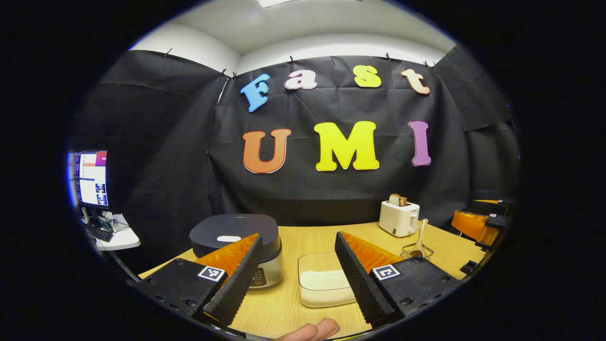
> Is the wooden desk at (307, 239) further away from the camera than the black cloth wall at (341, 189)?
no
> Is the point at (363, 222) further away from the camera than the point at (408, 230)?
yes
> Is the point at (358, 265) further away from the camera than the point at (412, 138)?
no
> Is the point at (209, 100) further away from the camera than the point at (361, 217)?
yes
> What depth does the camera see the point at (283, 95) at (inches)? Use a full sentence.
The photo places the point at (283, 95) at a depth of 31.1 inches.
